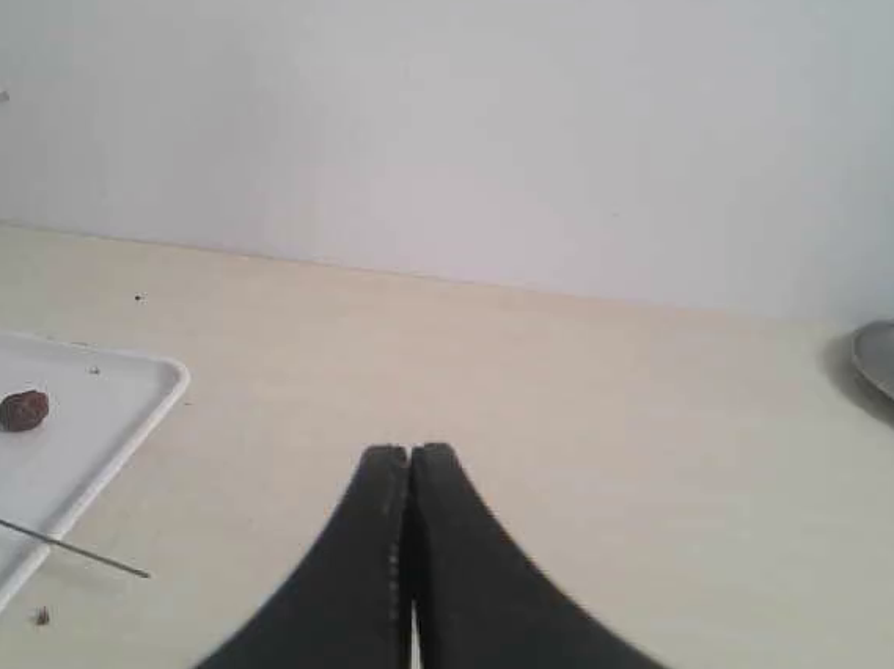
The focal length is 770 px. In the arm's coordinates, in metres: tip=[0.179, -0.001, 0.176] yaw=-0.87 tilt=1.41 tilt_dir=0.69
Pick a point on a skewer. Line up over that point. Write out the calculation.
Skewer: pixel (68, 547)
Where the gripper would land: below the image
Offset right in the image ~ -0.135 m
Offset up in the image ~ 0.178 m
Image right, in the arm's axes = (cos(yaw), sin(yaw)) = (cos(-0.87), sin(-0.87)) = (0.645, -0.764)
Image up, in the arm's axes = (-sin(yaw), cos(yaw)) = (0.764, 0.645)
Move = offset right * image right + offset up * image up = -0.135 * (0.645, -0.764) + 0.178 * (0.764, 0.645) = (0.049, 0.218) m
New position = tip + move = (0.179, -0.001) + (0.049, 0.218) = (0.228, 0.217) m
Length of the move = sqrt(0.049**2 + 0.218**2) = 0.223 m
Lined up before moving (within 0.02 m)? 0.223 >= 0.02, so no
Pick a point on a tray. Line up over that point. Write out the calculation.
Tray: pixel (118, 412)
Where the gripper would land: below the image
Offset right in the image ~ -0.145 m
Offset up in the image ~ 0.289 m
Image right, in the arm's axes = (cos(yaw), sin(yaw)) = (cos(-0.87), sin(-0.87)) = (0.645, -0.764)
Image up, in the arm's axes = (-sin(yaw), cos(yaw)) = (0.764, 0.645)
Move = offset right * image right + offset up * image up = -0.145 * (0.645, -0.764) + 0.289 * (0.764, 0.645) = (0.127, 0.297) m
New position = tip + move = (0.179, -0.001) + (0.127, 0.297) = (0.306, 0.296) m
Length of the move = sqrt(0.127**2 + 0.297**2) = 0.323 m
Lined up before moving (within 0.02 m)? 0.323 >= 0.02, so no
